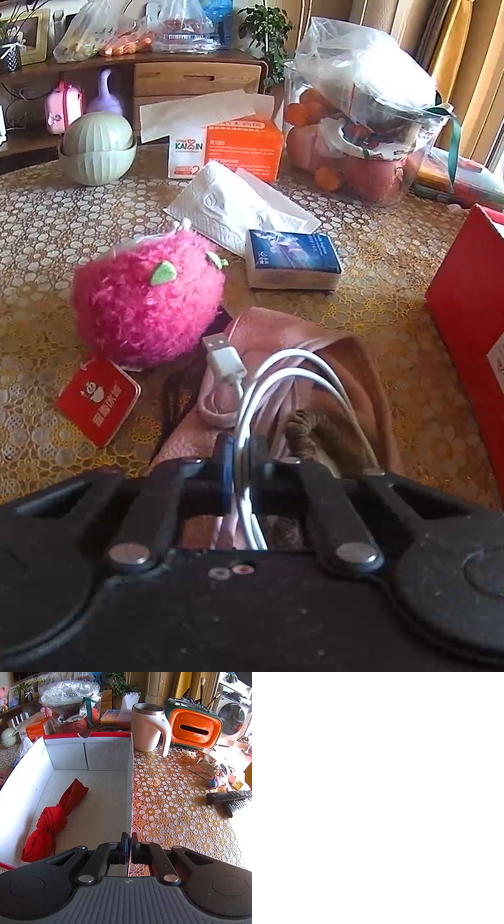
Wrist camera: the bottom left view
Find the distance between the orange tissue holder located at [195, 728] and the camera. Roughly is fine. approximately 379 mm
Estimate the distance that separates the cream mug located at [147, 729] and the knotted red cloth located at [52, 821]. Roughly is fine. approximately 312 mm
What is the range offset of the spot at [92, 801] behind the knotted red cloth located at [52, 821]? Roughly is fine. approximately 66 mm
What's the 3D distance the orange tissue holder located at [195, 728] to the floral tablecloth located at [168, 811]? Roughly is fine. approximately 291 mm
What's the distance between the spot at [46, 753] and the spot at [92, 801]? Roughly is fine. approximately 169 mm
